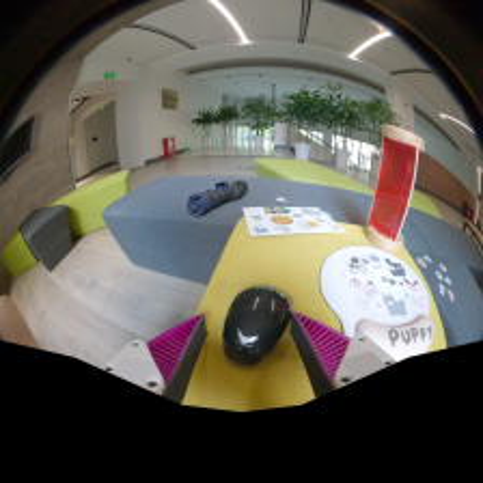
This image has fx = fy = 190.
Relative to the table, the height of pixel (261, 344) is 4.0cm.
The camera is 19.3cm above the table.
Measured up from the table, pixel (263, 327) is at 5.1cm.
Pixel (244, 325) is 5.0cm above the table.
